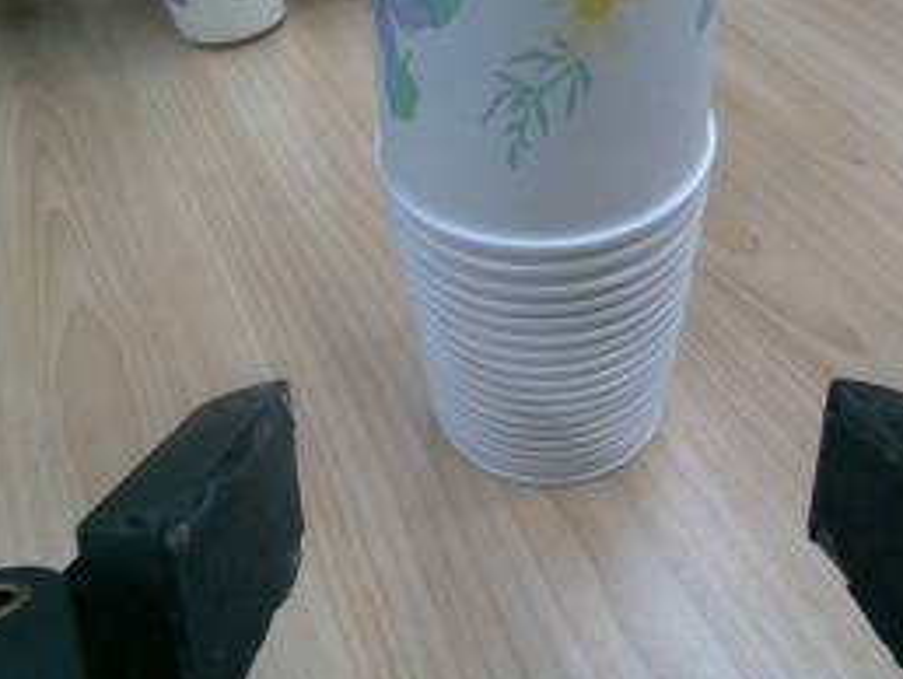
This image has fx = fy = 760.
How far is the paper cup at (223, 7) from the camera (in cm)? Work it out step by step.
Actual size: about 5.0 cm
Edge pixels: (169, 7), (281, 7)
Size in pixels = 281 - 169 = 112 px
Depth = focal length * actual size / size in pixels = 760 * 5.0 / 112 = 33.9 cm
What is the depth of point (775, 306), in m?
0.252
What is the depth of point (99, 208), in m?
0.303
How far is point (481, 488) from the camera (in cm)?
22.1
